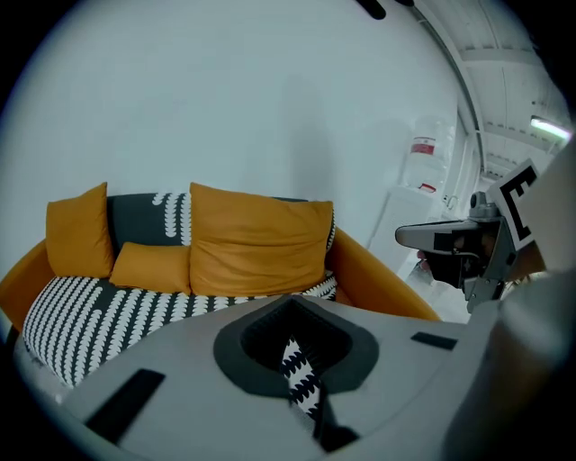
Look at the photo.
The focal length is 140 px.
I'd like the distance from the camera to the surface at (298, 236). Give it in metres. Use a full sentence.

In this image, the depth of the surface at (298, 236) is roughly 0.463 metres.

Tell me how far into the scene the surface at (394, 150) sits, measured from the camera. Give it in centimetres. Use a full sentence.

The distance from the camera to the surface at (394, 150) is 64.8 centimetres.

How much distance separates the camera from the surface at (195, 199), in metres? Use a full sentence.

The surface at (195, 199) is at a depth of 0.380 metres.

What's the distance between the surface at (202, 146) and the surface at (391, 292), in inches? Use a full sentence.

The estimated distance from the surface at (391, 292) to the surface at (202, 146) is 33.1 inches.

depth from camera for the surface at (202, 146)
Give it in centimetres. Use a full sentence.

In camera coordinates, the surface at (202, 146) has a depth of 42.7 centimetres.

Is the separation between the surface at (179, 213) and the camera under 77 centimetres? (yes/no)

yes

